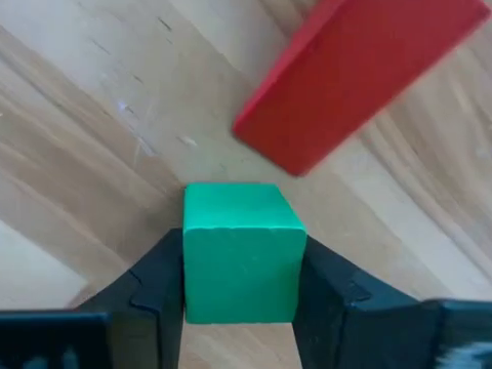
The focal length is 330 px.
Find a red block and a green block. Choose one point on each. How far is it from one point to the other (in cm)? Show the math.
Red block: at (369, 42), depth ≈ 8.1 cm
Green block: at (243, 227), depth ≈ 8.1 cm
Gap across the image ≈ 5.5 cm
Depth gap = 8.1 - 8.1 = 0.0 cm
Distance = sqrt(gap across the image^2 + depth gap^2) = sqrt(5.5^2 + 0.0^2) = 5.5 cm
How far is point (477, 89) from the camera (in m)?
0.105
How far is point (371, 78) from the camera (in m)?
0.086
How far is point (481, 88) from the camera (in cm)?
10.5
